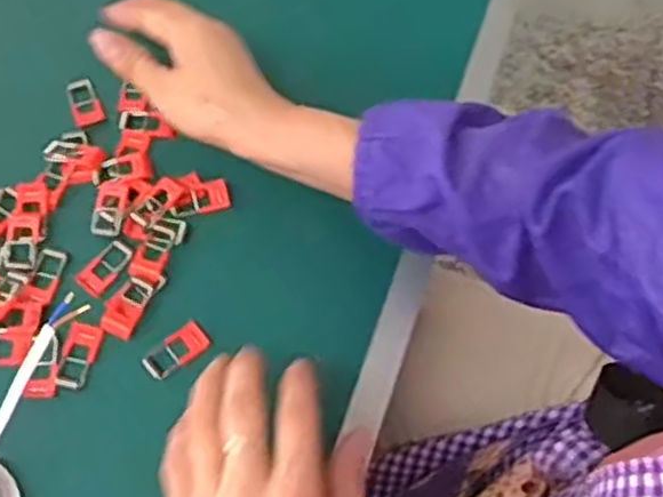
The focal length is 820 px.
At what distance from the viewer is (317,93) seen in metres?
1.012

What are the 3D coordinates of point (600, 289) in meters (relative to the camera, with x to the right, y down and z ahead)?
(0.131, 0.020, 0.406)

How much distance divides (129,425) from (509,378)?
27.3cm

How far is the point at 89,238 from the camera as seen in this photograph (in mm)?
491

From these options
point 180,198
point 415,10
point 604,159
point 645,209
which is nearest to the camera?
point 645,209

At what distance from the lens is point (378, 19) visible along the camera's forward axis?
95.4 centimetres

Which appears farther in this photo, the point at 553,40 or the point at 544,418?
the point at 553,40

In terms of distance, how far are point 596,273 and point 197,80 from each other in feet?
0.821

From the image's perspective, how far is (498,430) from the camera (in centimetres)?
55.2

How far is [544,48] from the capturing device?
1.618 metres

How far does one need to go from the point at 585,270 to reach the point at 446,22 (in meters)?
0.573

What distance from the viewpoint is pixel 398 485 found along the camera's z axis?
0.586m

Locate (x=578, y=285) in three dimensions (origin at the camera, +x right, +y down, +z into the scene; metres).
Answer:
(0.122, 0.018, 0.412)

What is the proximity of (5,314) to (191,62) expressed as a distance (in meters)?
0.184

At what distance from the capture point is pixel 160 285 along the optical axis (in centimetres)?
48.1

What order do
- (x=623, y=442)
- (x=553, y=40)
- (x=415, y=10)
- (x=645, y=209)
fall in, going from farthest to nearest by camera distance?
(x=553, y=40), (x=415, y=10), (x=623, y=442), (x=645, y=209)

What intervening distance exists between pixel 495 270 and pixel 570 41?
1317mm

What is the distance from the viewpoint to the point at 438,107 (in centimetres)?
43.8

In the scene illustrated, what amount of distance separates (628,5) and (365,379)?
65.82 inches

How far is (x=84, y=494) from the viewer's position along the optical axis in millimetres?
440

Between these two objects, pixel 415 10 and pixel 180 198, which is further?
pixel 415 10

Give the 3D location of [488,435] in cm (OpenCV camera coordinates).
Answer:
(10.5, 12.5, 55.4)

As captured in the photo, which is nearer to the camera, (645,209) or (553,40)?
(645,209)
